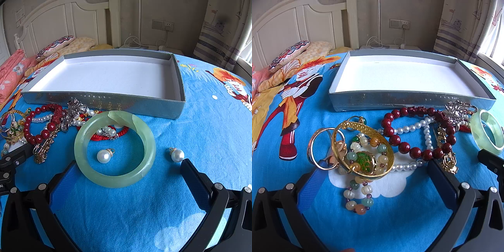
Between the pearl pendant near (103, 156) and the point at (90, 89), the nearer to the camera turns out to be the pearl pendant near (103, 156).
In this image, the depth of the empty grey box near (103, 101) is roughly 14.2 centimeters.
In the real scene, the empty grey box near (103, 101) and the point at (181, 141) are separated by 10.3 centimeters, point to point.
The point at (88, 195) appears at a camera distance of 9.5 centimeters.
